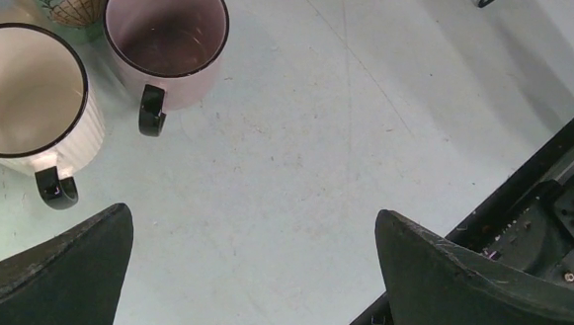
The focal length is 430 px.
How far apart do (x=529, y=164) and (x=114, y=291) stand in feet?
1.524

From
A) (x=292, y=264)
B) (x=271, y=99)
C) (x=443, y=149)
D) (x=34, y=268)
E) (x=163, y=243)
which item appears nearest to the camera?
(x=34, y=268)

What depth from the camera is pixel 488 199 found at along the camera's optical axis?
17.53 inches

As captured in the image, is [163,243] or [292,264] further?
[292,264]

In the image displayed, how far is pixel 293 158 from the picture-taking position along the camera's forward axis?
1.294 ft

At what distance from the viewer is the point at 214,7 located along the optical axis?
12.59 inches

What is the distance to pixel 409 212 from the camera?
415 mm

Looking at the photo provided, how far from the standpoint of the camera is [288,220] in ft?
1.251

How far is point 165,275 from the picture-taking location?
34.3 cm

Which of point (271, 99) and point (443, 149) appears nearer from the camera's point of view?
point (271, 99)

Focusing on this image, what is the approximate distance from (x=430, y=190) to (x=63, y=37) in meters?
0.362

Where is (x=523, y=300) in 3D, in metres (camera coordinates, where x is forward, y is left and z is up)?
(0.075, -0.040, -0.024)

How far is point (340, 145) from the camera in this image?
41.0 centimetres

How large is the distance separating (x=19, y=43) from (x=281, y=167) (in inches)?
8.90

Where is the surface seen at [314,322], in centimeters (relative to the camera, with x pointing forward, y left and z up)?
(36.9, -2.3, -13.9)

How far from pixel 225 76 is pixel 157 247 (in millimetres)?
166

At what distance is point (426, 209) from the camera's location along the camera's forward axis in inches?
16.58

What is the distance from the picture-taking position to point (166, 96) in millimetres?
317

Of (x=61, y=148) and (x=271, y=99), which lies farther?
(x=271, y=99)

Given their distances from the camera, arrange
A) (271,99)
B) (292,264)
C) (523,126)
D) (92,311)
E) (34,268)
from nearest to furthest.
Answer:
(34,268)
(92,311)
(292,264)
(271,99)
(523,126)

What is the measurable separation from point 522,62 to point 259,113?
30.9 centimetres

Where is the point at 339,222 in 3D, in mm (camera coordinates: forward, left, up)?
(394, -47, -55)

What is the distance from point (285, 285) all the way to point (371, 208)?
11.0 centimetres
